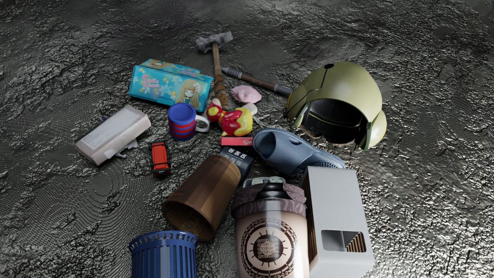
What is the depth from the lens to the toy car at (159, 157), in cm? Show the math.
Edges: (158, 141), (162, 178)
Real size across the view: about 9.6 cm
Size in pixels = sqrt((162 - 158)^2 + (178 - 141)^2) = 37 px
Focal length: about 350 px
Depth = focal length * real size / size in pixels = 350 * 9.6 / 37 = 90.8 cm
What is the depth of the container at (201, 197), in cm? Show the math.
Edges: (220, 155), (183, 231)
Real size across the view: about 19.6 cm
Size in pixels = sqrt((220 - 183)^2 + (231 - 155)^2) = 85 px
Depth = focal length * real size / size in pixels = 350 * 19.6 / 85 = 80.7 cm
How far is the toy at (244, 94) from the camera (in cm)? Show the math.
Edges: (230, 90), (261, 98)
Real size across the view: about 9.6 cm
Size in pixels = sqrt((261 - 230)^2 + (98 - 90)^2) = 32 px
Depth = focal length * real size / size in pixels = 350 * 9.6 / 32 = 105.0 cm
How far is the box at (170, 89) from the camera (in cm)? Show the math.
Edges: (131, 75), (208, 92)
Real size across the view: about 23.5 cm
Size in pixels = sqrt((208 - 131)^2 + (92 - 75)^2) = 79 px
Depth = focal length * real size / size in pixels = 350 * 23.5 / 79 = 104.1 cm
